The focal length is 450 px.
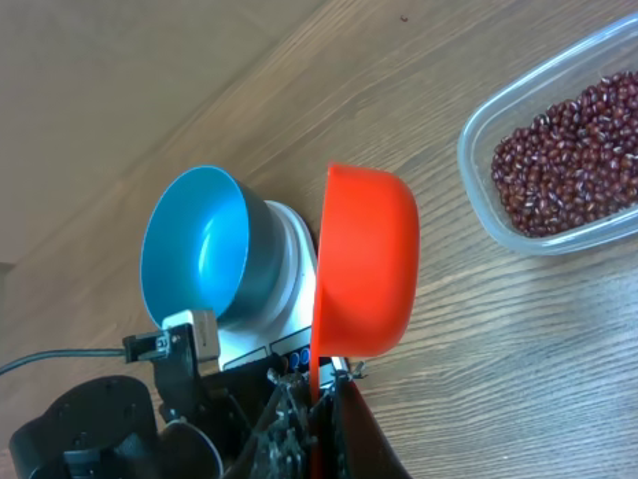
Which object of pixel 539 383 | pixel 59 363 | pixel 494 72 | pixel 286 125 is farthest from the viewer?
pixel 59 363

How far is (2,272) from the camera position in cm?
100.6

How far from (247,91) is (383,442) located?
1.913ft

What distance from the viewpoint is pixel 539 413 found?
0.311 metres

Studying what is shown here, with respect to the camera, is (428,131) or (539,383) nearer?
(539,383)

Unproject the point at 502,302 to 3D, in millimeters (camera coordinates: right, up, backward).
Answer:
(143, -49, -341)

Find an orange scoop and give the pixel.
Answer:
(367, 260)

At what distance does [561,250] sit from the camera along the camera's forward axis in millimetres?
265

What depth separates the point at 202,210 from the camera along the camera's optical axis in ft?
1.601

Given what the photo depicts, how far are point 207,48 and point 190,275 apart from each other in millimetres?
292

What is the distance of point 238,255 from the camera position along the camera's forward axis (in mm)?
479

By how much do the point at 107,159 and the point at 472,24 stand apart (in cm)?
58.4

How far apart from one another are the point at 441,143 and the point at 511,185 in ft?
0.342

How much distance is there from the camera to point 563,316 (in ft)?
1.028

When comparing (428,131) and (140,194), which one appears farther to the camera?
(140,194)

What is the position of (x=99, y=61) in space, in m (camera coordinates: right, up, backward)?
(-0.274, 0.223, -0.557)

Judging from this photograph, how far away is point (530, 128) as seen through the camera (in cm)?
31.3

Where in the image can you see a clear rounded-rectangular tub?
(468,155)

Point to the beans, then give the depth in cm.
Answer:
[615, 136], 27.6 cm

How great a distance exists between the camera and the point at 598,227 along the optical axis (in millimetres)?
246
